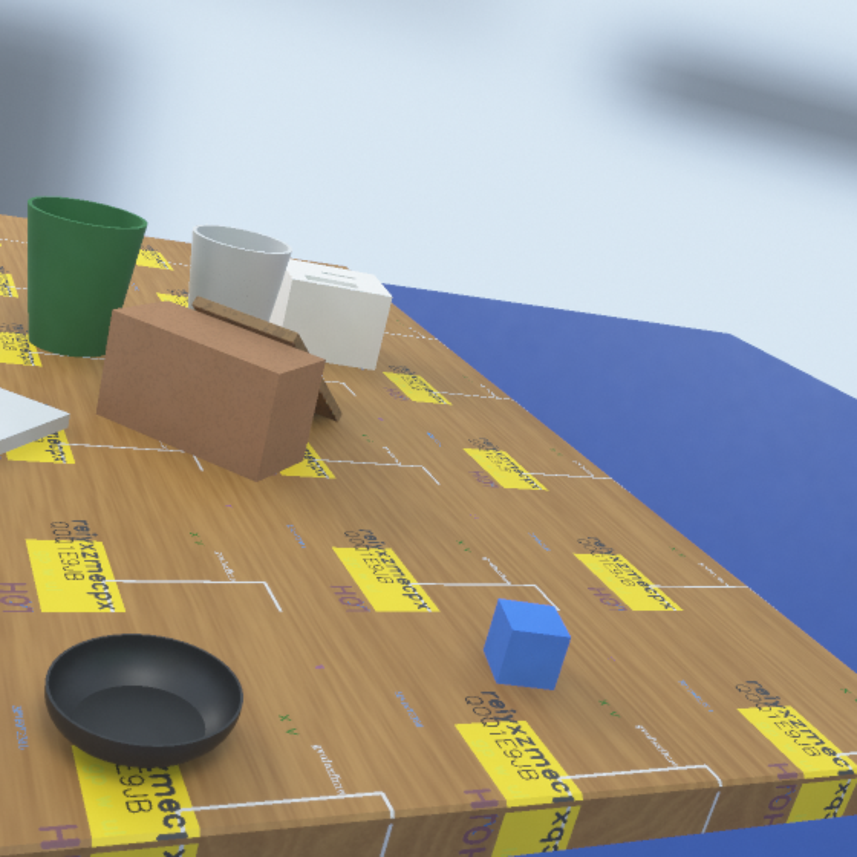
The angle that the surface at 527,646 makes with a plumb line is 0°.
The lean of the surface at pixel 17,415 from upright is 90°.
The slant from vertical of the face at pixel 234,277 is 6°.
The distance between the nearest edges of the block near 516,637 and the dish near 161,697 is 14 cm.
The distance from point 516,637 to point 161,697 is 17 cm.
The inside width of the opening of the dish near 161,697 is 7 cm.
